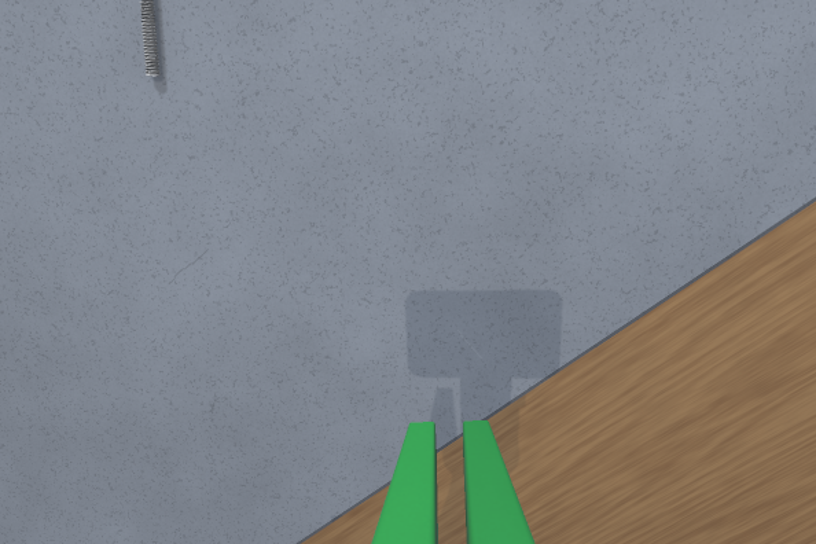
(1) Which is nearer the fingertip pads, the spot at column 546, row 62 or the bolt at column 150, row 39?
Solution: the spot at column 546, row 62
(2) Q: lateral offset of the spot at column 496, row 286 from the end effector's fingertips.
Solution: 0.016 m right
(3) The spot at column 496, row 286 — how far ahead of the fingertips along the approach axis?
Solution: 0.085 m
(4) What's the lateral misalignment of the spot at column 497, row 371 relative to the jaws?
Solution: 0.018 m right
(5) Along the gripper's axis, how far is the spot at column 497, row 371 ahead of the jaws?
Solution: 0.076 m
